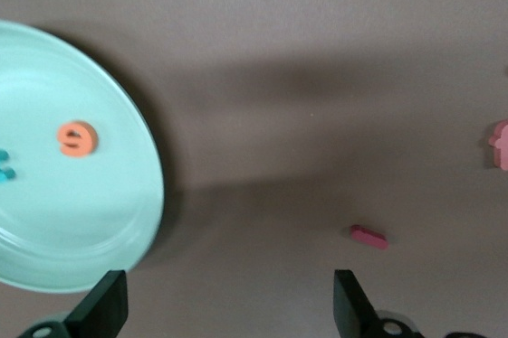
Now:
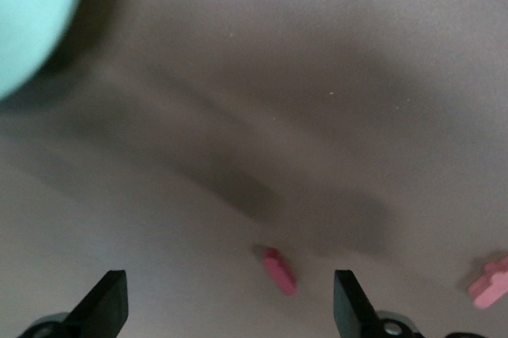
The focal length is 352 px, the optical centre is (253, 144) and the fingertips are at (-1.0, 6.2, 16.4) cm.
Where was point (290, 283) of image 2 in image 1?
[380, 239]
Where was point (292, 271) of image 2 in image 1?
[376, 232]
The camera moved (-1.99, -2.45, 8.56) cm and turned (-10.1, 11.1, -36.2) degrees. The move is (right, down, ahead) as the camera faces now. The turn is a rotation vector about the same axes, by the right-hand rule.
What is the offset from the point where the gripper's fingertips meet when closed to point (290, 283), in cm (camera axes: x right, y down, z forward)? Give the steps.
In image 1: (380, 239)
Lens distortion: small
Corrected for the turn = (380, 239) rotated by (10.1, -11.1, 36.2) degrees = (252, 208)
Shift in y = 208 - 283 = -75 px
Pixels from centre = 208 - 144 = 64 px
Depth = (focal length * move down - pixels from centre * move ahead) / shift = (352 * (-2.45) - 64 * 8.56) / (-75) = (-862.4 - 547.84) / (-75) = -1410.24 / (-75) = 18.8 cm
Right of the camera = (x - centre x) * depth / focal length = (290 - 253) * 18.8 / 352 = 2.0 cm
Down from the camera = (y - centre y) * depth / focal length = (283 - 144) * 18.8 / 352 = 7.4 cm
From the fingertips = (right, down, depth) - fingertips = (2.0, 7.4, 18.8) - (-1.0, 6.2, 16.4) = (3.0, 1.2, 2.4) cm
Would the fingertips close on that exact spot? no
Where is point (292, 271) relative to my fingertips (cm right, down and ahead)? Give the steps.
In image 1: (376, 232)
Lens distortion: small
Corrected for the turn = (376, 232) rotated by (10.1, -11.1, 36.2) degrees = (253, 201)
Shift in y = 201 - 271 = -70 px
Pixels from centre = 201 - 144 = 57 px
Depth = (focal length * move down - pixels from centre * move ahead) / shift = (352 * (-2.45) - 57 * 8.56) / (-70) = (-862.4 - 487.92) / (-70) = -1350.32 / (-70) = 19.3 cm
Right of the camera = (x - centre x) * depth / focal length = (292 - 253) * 19.3 / 352 = 2.1 cm
Down from the camera = (y - centre y) * depth / focal length = (271 - 144) * 19.3 / 352 = 7.0 cm
From the fingertips = (right, down, depth) - fingertips = (2.1, 7.0, 19.3) - (-1.0, 6.2, 16.4) = (3.1, 0.8, 2.9) cm
Would the fingertips close on that exact spot? no
